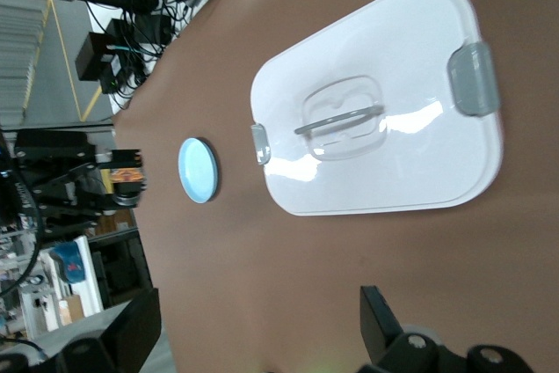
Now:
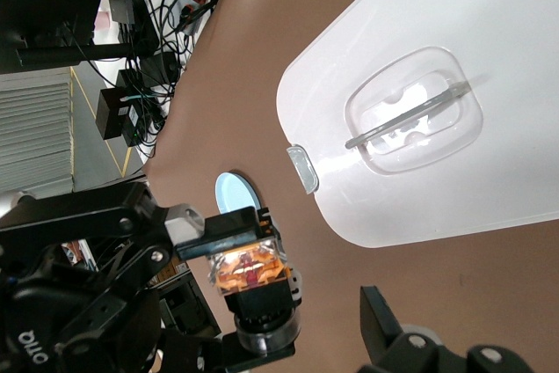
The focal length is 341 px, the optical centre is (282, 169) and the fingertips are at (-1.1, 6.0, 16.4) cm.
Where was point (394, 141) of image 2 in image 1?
[329, 136]
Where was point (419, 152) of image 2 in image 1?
[345, 148]
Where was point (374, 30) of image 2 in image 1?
[335, 52]
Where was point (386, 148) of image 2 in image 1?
[323, 140]
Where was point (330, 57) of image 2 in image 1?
[300, 63]
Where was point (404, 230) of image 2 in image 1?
[323, 204]
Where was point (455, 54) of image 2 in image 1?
[380, 85]
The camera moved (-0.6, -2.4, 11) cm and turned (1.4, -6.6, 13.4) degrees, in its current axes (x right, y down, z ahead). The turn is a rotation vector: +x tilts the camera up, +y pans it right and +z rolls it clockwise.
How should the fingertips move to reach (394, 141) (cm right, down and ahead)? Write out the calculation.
Same point in image 1: (329, 136)
Lens distortion: small
With the camera's turn undone = (329, 136) rotated by (-1.4, 6.6, -13.4) degrees = (361, 129)
Disparity in x = 361 - 394 = -33 px
Pixels from centre = 361 - 282 = 79 px
Depth = (focal length * move right - pixels from centre * move ahead) / disparity = (341 * (-0.6) - 79 * 11) / (-33) = (-204.6 - 869) / (-33) = -1073.6 / (-33) = 32.5 cm
Right of the camera = (x - centre x) * depth / focal length = (394 - 282) * 32.5 / 341 = 10.7 cm
Down from the camera = (y - centre y) * depth / focal length = (141 - 169) * 32.5 / 341 = -2.7 cm
From the fingertips = (right, down, depth) - fingertips = (10.7, -2.7, 32.5) - (-1.1, 6.0, 16.4) = (11.8, -8.7, 16.1) cm
Would the fingertips close on that exact spot? no
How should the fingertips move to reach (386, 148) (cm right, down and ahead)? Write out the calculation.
Same point in image 1: (323, 140)
Lens distortion: small
With the camera's turn undone = (323, 140) rotated by (-1.4, 6.6, -13.4) degrees = (356, 134)
Disparity in x = 356 - 386 = -30 px
Pixels from centre = 356 - 282 = 74 px
Depth = (focal length * move right - pixels from centre * move ahead) / disparity = (341 * (-0.6) - 74 * 11) / (-30) = (-204.6 - 814) / (-30) = -1018.6 / (-30) = 34.0 cm
Right of the camera = (x - centre x) * depth / focal length = (386 - 282) * 34.0 / 341 = 10.4 cm
Down from the camera = (y - centre y) * depth / focal length = (148 - 169) * 34.0 / 341 = -2.1 cm
From the fingertips = (right, down, depth) - fingertips = (10.4, -2.1, 34.0) - (-1.1, 6.0, 16.4) = (11.5, -8.1, 17.6) cm
Would the fingertips close on that exact spot? no
